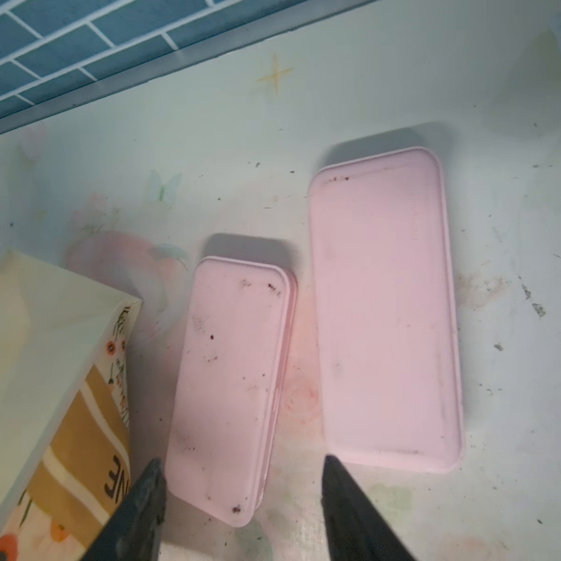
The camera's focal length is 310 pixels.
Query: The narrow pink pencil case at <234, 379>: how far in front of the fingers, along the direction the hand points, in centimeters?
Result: 13.8 centimeters
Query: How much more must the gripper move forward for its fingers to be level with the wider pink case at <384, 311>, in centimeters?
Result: 12.5 centimeters
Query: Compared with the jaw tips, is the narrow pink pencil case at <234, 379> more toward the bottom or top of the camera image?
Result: top
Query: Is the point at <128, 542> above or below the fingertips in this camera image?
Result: below
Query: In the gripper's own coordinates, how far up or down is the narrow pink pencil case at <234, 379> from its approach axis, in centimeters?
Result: down by 9.0 centimeters
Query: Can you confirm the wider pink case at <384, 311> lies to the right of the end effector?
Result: yes
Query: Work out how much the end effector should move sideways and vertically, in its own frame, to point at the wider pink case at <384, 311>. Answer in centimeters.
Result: right by 10.2 centimeters, down by 2.2 centimeters
